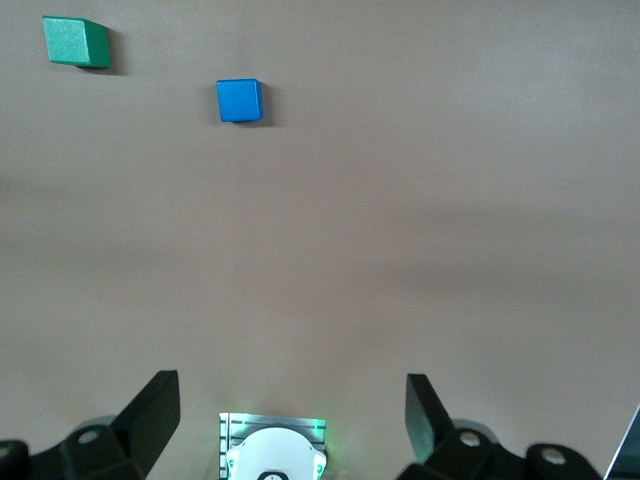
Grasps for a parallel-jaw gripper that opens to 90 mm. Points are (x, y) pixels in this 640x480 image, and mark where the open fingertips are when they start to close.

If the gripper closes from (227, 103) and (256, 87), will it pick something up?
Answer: No

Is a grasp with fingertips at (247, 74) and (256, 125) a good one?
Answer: Yes

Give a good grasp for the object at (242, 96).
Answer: [[216, 102], [270, 98]]

